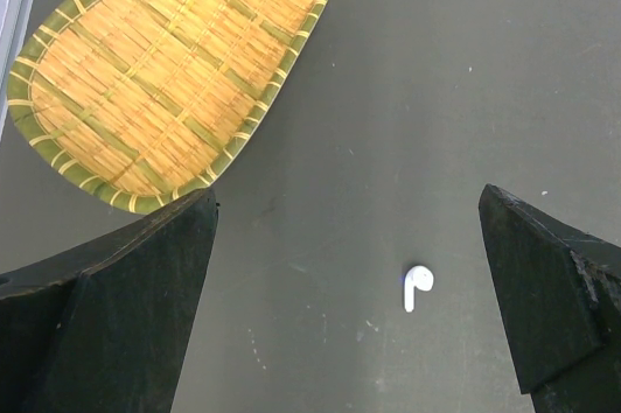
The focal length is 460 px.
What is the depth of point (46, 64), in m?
0.316
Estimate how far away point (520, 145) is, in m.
0.337
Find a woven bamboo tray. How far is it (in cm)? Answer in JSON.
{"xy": [148, 78], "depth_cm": 33.6}
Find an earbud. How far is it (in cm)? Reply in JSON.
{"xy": [419, 279], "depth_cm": 31.2}
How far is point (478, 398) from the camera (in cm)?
30.2
